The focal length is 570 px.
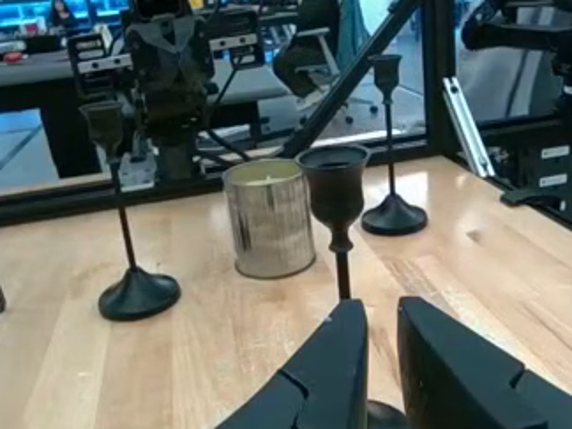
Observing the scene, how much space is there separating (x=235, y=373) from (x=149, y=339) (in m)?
0.088

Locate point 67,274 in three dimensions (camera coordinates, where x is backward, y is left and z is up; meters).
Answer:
(-0.570, 0.211, -0.059)

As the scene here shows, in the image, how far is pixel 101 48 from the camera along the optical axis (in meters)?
0.551

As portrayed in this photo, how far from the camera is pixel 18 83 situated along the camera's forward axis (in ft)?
3.280

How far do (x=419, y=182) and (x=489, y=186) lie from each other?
8.5cm

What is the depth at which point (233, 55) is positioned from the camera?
58.2 centimetres

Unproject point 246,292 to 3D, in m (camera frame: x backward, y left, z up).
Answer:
(-0.494, 0.033, -0.067)

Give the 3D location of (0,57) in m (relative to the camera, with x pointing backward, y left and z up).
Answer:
(-1.284, 0.620, 0.343)

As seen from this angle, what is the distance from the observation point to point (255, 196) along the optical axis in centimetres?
48.5

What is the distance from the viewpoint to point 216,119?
1067 mm

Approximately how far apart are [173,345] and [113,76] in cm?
26.7

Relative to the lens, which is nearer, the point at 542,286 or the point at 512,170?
the point at 542,286

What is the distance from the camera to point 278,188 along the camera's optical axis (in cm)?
48.4

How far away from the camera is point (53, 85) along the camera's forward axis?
1.013 meters

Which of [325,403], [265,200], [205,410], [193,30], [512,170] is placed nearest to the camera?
[325,403]

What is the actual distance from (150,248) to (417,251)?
0.275 meters

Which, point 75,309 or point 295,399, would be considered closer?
point 295,399

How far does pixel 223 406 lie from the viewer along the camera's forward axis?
0.357 m

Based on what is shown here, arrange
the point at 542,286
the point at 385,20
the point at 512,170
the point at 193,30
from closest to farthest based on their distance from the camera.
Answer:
the point at 542,286
the point at 193,30
the point at 385,20
the point at 512,170

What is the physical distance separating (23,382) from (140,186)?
36.7 centimetres

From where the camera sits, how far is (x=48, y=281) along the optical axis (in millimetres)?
562

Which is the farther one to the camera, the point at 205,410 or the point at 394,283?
the point at 394,283

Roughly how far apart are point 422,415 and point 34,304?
497 mm
